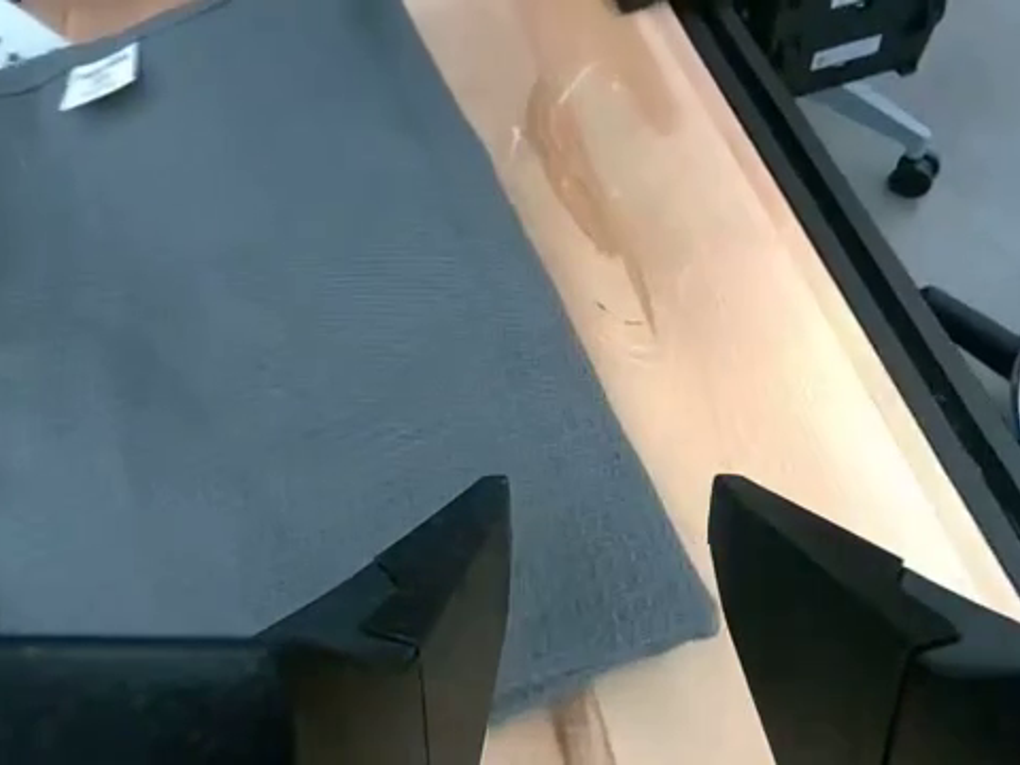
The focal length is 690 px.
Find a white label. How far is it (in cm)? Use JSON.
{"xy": [100, 79], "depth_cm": 22.7}
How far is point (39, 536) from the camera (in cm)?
17.6
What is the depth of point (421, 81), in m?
0.216
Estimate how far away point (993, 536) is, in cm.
15.8
